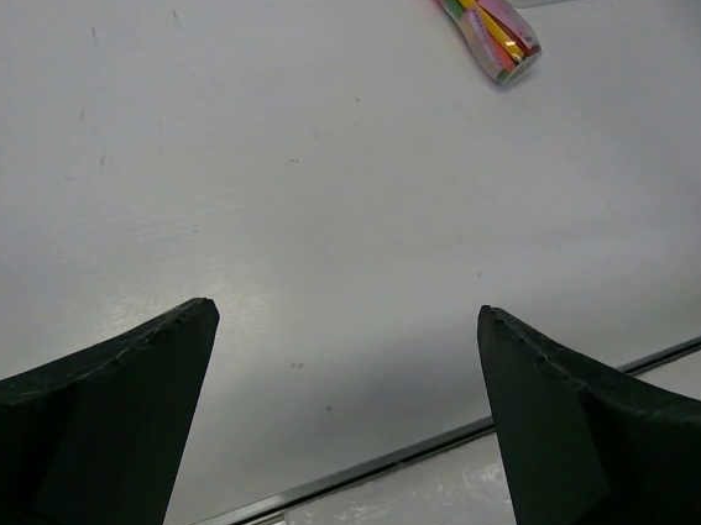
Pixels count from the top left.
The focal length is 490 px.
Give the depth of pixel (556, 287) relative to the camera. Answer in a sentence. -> The camera sees pixel (556, 287) at a depth of 40.8 cm.
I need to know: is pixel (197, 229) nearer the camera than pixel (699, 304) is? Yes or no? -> Yes.
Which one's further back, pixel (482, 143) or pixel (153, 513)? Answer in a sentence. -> Comparing pixel (482, 143) with pixel (153, 513), the object at greater depth is pixel (482, 143).
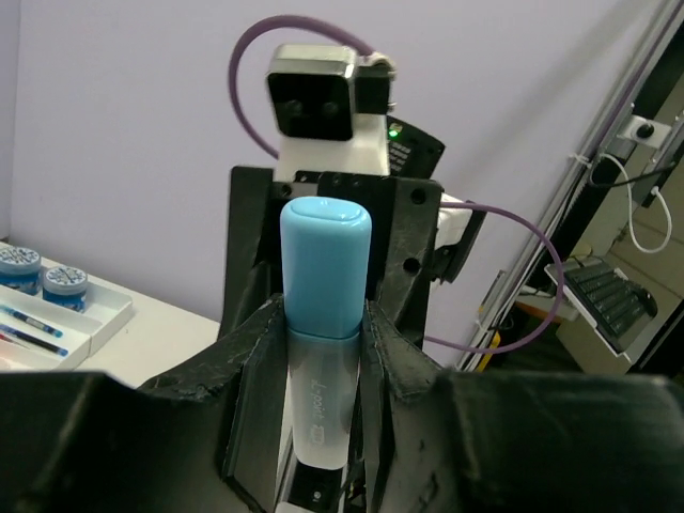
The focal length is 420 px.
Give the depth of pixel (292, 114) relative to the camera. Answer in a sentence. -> The camera sees pixel (292, 114) at a depth of 21.0 cm.
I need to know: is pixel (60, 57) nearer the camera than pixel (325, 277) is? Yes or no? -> No.
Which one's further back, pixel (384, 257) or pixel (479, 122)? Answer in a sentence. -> Comparing pixel (384, 257) with pixel (479, 122), the object at greater depth is pixel (479, 122).
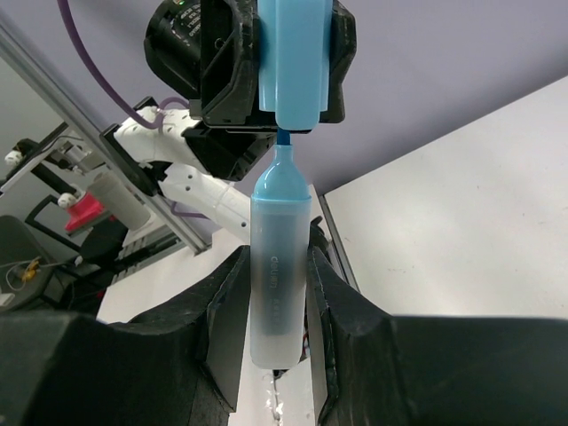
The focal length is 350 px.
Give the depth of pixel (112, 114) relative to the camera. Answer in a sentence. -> The camera sees pixel (112, 114) at a depth of 64.8 cm.
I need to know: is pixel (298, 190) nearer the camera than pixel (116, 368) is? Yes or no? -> No.
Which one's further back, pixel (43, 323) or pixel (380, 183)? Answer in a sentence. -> Comparing pixel (43, 323) with pixel (380, 183), the object at greater depth is pixel (380, 183).
